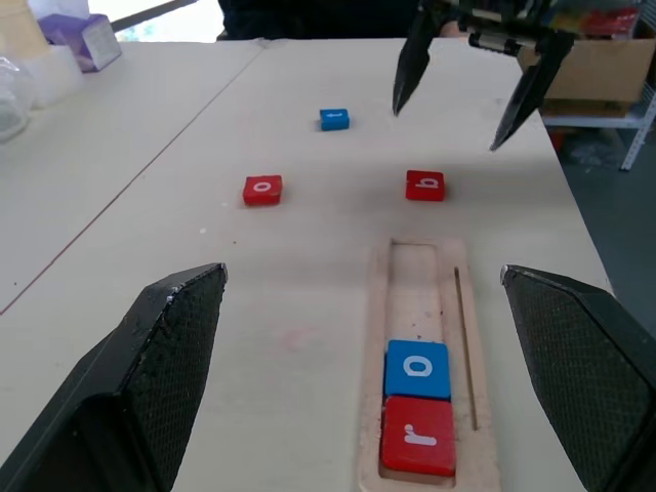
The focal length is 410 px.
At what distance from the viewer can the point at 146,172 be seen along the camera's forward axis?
0.363 meters

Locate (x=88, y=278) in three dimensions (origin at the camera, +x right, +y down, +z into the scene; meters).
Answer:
(-0.155, 0.019, 0.264)

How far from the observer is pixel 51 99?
0.500 meters

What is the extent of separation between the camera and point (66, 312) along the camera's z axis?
0.797ft

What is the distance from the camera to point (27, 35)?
47.4cm

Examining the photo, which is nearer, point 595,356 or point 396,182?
point 595,356

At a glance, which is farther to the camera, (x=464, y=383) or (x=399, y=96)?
(x=399, y=96)

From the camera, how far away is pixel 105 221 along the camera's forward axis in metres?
0.309

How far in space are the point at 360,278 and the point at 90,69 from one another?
1.868 feet

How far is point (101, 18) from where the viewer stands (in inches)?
23.80

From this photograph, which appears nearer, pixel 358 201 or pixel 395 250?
pixel 395 250

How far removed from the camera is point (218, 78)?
21.33 inches

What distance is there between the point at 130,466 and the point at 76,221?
0.990ft

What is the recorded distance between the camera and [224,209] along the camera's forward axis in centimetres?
31.4

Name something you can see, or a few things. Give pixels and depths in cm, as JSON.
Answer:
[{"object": "little blue tile", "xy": [333, 120], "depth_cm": 40.5}]

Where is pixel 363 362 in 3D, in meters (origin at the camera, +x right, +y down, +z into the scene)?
(0.020, 0.058, 0.207)

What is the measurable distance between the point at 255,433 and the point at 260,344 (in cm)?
4.8

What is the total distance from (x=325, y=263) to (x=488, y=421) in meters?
0.129
